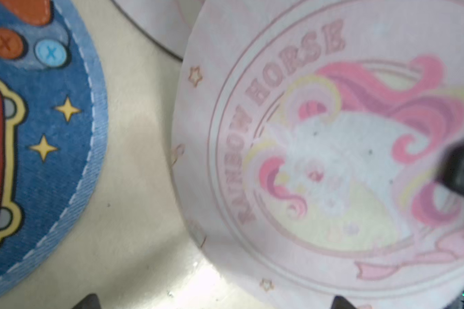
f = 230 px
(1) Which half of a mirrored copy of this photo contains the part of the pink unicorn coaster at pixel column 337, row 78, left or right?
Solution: left
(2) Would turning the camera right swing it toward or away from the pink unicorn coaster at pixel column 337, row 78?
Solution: toward
